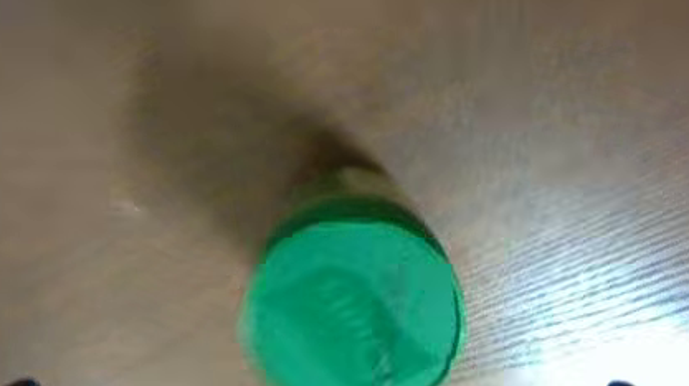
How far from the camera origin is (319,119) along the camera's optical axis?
229mm

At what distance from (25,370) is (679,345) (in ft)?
1.03

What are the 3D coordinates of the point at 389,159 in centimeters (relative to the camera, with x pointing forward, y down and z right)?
(23.3, -1.4, 1.9)

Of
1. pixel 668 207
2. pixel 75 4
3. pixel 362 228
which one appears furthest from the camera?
pixel 668 207

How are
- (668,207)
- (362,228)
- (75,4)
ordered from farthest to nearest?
(668,207)
(75,4)
(362,228)

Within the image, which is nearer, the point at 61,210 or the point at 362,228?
the point at 362,228

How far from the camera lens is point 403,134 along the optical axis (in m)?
0.23

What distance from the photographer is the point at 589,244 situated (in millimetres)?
243

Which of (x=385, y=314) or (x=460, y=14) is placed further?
(x=460, y=14)

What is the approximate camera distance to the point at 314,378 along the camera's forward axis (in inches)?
6.21

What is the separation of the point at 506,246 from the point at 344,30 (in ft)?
0.39

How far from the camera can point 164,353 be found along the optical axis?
251 millimetres

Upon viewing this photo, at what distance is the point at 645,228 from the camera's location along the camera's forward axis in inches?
9.49

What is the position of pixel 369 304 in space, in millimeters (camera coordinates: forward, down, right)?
(153, 32, 7)

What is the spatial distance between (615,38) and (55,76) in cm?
23.2

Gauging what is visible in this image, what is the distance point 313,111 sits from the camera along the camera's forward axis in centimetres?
22.8

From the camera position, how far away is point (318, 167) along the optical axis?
233mm

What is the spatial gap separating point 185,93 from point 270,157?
0.04 meters

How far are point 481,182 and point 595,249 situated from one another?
61 millimetres

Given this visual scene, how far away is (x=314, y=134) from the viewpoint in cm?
23.0

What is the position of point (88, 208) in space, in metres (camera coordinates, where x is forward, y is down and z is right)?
(0.235, 0.007, -0.116)

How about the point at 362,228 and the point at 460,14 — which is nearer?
the point at 362,228

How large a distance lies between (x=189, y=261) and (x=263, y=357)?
0.319 feet
